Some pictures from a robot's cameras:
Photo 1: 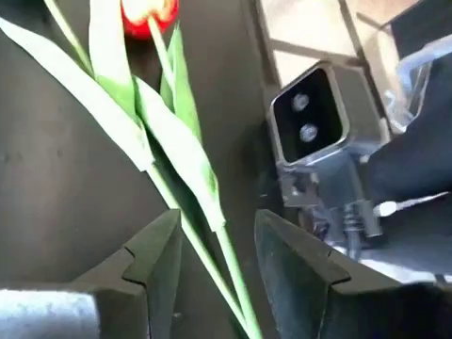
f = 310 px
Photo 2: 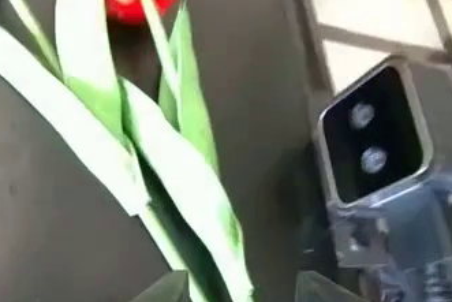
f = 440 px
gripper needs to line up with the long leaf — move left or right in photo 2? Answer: left
